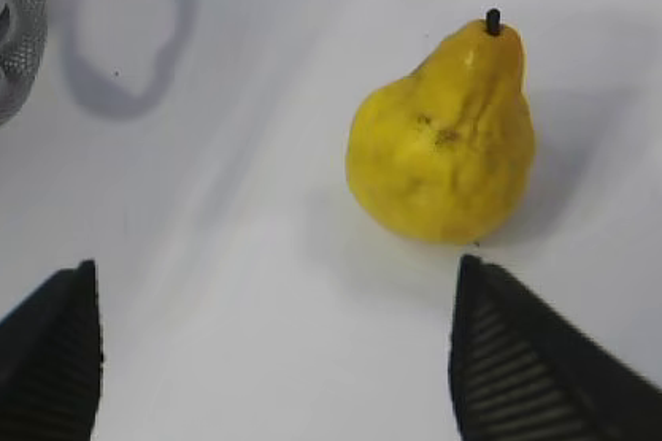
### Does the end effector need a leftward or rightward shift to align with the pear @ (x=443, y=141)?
Right.

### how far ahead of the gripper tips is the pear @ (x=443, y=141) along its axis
The pear @ (x=443, y=141) is 5.8 in ahead.

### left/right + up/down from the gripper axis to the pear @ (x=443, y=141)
You'd move 2.5 in right and 1.4 in down.

